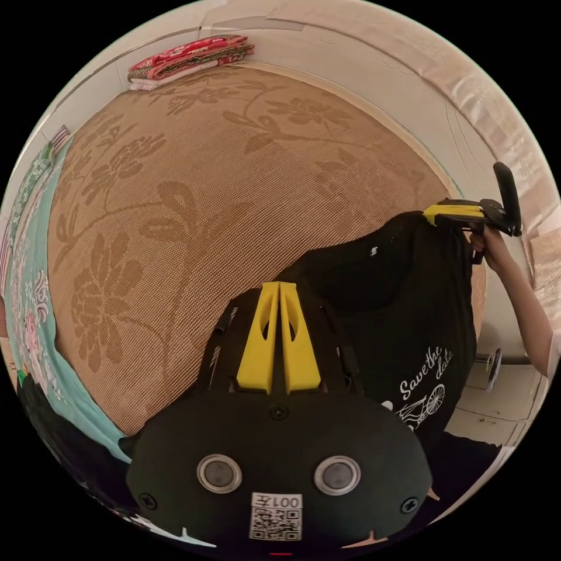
<question>What's the camera's distance to point (206, 238)?
Options: 0.157 m | 0.087 m</question>
<answer>0.157 m</answer>
<question>how far is point (256, 357) from point (304, 363) in real life
Options: 0.169 m | 0.086 m | 0.022 m | 0.044 m</question>
<answer>0.022 m</answer>
<question>point (168, 304) further than 0.06 m from cam
Options: Yes | No</question>
<answer>Yes</answer>
<question>how far away is point (305, 193) from point (224, 300)
Options: 0.153 m | 0.096 m | 0.244 m</question>
<answer>0.153 m</answer>
<question>Say whether point (300, 377) is located less than 0.1 m from the camera that shot this.
Options: No | Yes</question>
<answer>Yes</answer>
<question>Estimate depth: point (224, 300).
Options: 0.147 m | 0.103 m | 0.210 m | 0.300 m</question>
<answer>0.147 m</answer>
<question>Which is at a greater distance from the camera, point (256, 357) or point (305, 193)?
Options: point (256, 357) | point (305, 193)</question>
<answer>point (305, 193)</answer>
